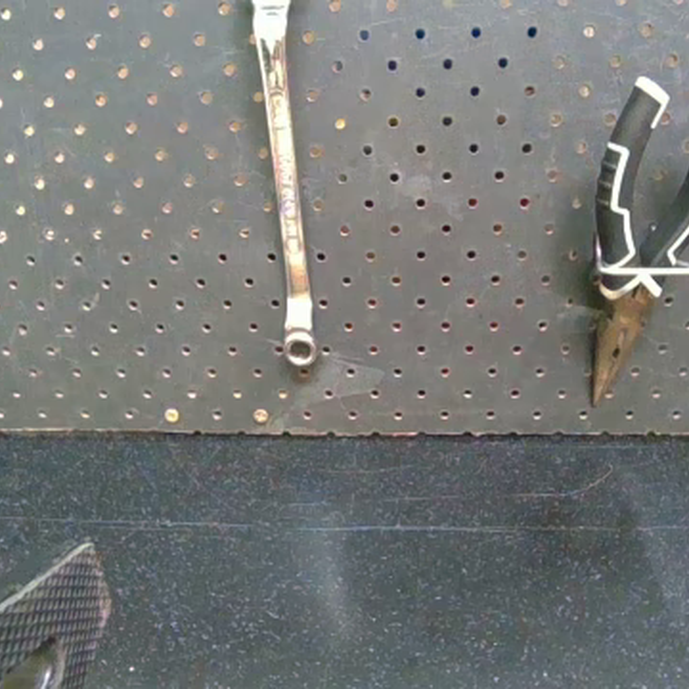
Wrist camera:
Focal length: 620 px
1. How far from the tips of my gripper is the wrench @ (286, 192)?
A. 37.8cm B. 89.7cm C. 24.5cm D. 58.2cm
C
